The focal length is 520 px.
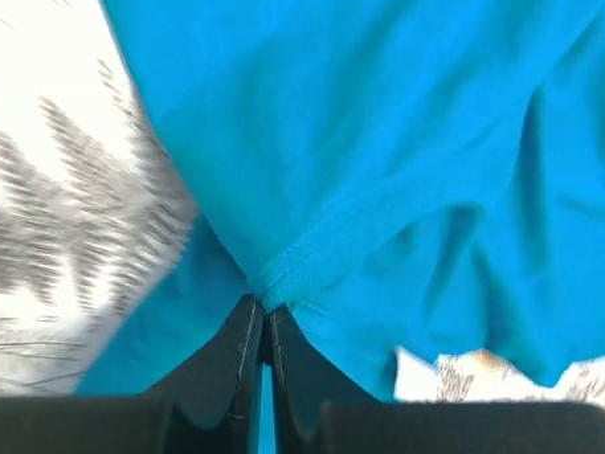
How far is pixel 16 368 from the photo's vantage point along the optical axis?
0.18m

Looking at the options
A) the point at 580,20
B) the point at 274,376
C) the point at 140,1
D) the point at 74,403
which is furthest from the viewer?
the point at 580,20

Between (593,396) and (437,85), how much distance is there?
30.9 centimetres

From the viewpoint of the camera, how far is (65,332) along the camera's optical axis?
0.592ft

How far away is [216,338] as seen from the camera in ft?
0.35

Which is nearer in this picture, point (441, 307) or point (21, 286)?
point (21, 286)

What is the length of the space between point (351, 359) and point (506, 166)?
0.11m

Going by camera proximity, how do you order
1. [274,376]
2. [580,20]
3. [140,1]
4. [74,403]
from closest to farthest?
[74,403]
[274,376]
[140,1]
[580,20]

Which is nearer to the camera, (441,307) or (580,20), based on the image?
(580,20)

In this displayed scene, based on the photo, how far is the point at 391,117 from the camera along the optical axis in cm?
19.4

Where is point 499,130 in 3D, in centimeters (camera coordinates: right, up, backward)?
(8.4, 4.1, -22.8)

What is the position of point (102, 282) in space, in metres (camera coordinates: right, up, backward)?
(-0.071, -0.020, -0.180)

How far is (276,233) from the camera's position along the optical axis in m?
0.17

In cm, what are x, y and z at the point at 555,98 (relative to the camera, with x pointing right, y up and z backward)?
(11.6, 5.9, -24.7)

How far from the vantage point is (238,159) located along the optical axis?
0.570ft

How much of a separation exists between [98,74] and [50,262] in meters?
0.06

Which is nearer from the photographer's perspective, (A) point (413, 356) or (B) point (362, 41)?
(B) point (362, 41)

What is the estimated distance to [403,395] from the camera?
10.98 inches

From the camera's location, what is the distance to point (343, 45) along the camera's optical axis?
0.19 meters

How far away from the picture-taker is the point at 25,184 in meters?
0.16

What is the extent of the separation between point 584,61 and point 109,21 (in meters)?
0.21

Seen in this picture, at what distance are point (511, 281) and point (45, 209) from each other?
0.22 meters

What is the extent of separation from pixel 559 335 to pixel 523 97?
16.3cm
